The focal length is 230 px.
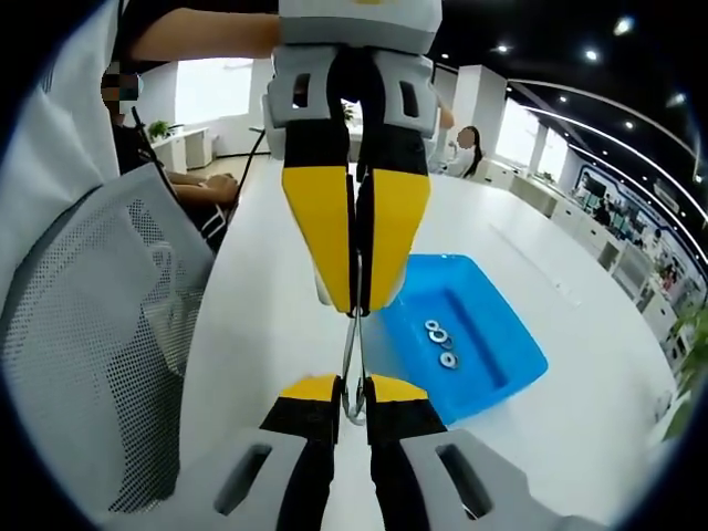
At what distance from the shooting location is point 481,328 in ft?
0.751

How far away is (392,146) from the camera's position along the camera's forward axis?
0.075m

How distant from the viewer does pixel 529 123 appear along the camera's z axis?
3440 millimetres

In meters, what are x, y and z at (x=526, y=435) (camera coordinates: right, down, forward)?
(0.162, 0.157, 0.136)

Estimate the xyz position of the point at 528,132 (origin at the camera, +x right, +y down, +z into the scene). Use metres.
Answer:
(3.933, -3.177, 3.560)

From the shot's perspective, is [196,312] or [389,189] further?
[196,312]

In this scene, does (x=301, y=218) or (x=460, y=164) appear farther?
(x=460, y=164)

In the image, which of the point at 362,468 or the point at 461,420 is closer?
the point at 362,468

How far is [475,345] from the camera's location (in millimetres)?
219

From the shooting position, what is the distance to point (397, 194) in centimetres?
7.3

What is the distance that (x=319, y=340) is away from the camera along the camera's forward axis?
0.209 metres

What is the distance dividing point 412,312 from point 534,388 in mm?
175

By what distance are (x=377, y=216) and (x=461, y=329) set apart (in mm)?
215

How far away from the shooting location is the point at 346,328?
0.225 m

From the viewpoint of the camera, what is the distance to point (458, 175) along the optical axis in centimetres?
195.5

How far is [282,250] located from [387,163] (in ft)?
0.863

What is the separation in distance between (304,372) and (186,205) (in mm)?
761

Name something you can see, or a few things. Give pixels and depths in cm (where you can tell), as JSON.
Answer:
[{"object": "blue container", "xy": [520, 371], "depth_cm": 17.0}, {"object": "tweezers", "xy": [352, 352]}]
